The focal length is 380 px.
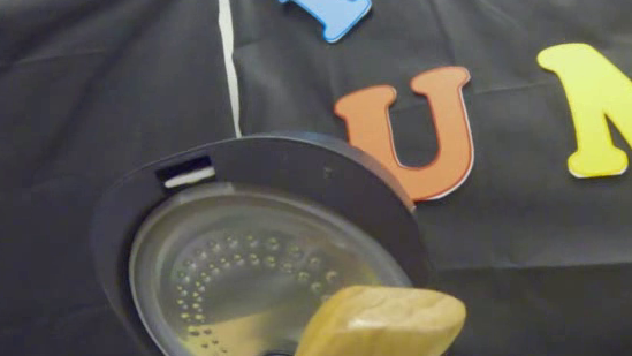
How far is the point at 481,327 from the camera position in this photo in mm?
630

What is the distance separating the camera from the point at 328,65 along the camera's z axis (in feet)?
3.097

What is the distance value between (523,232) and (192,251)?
61.9cm

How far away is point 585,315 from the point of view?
50.2 cm

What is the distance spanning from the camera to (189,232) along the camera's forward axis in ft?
0.640

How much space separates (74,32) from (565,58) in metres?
1.349

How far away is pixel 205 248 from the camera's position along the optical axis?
19.7cm

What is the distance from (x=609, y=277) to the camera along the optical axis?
486 mm

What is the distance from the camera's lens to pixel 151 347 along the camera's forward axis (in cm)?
21.4

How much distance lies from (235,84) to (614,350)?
1255 mm

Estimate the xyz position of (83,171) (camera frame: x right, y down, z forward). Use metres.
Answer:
(-0.641, -0.059, 0.894)

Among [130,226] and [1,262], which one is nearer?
[130,226]

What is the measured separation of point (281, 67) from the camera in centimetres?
103.9

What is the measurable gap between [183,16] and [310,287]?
1225mm

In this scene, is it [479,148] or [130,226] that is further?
[479,148]

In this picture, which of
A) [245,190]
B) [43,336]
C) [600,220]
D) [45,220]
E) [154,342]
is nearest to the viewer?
[245,190]

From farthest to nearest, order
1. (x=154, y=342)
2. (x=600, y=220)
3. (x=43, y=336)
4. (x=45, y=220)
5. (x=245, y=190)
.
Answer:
1. (x=45, y=220)
2. (x=43, y=336)
3. (x=600, y=220)
4. (x=154, y=342)
5. (x=245, y=190)

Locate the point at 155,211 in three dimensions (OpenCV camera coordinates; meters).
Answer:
(-0.088, 0.018, 0.191)

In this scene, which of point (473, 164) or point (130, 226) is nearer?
point (130, 226)

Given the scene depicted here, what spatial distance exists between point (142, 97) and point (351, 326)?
1040 mm

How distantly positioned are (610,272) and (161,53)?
4.151 feet

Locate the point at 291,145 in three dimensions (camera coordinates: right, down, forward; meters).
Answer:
(-0.011, -0.016, 0.164)

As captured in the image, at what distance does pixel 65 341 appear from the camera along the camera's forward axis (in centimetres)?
75.7
